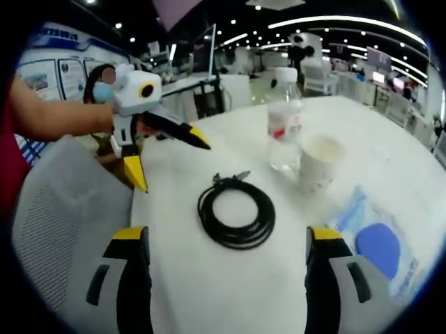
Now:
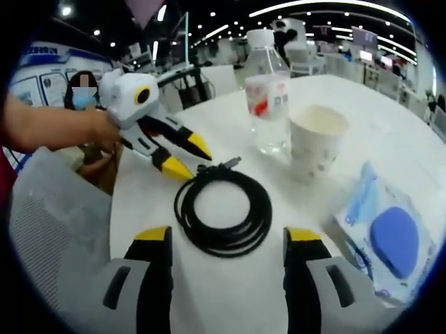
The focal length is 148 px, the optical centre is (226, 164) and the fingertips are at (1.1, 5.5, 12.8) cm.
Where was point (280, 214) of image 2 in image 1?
[282, 220]
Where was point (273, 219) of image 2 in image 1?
[276, 223]
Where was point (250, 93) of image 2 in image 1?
[271, 119]
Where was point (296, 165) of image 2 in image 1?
[301, 182]
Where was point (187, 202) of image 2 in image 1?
[207, 203]
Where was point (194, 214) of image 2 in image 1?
[212, 213]
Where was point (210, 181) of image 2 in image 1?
[225, 189]
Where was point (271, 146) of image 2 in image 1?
[282, 164]
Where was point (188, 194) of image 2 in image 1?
[208, 197]
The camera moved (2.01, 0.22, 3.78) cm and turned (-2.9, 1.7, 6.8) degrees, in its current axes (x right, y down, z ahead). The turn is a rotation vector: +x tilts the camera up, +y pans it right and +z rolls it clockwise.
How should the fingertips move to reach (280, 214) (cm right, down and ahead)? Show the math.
In image 1: (282, 220)
Lens distortion: too large to triangulate
Depth by eye ≈ 14.6 cm
Right of the camera ≈ 5.9 cm
Down from the camera ≈ 5.4 cm
From the fingertips = (right, down, depth) − fingertips = (5.9, 5.4, 14.6) − (1.1, 5.5, 12.8) = (4.8, -0.1, 1.8) cm
Is that point where the fingertips would close? no
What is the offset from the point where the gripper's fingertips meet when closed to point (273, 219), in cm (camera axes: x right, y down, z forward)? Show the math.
In image 1: (276, 223)
Lens distortion: too large to triangulate
Depth by eye ≈ 14.4 cm
Right of the camera ≈ 5.1 cm
Down from the camera ≈ 5.9 cm
From the fingertips = (right, down, depth) − fingertips = (5.1, 5.9, 14.4) − (1.1, 5.5, 12.8) = (4.0, 0.4, 1.6) cm
Is that point where the fingertips would close? no
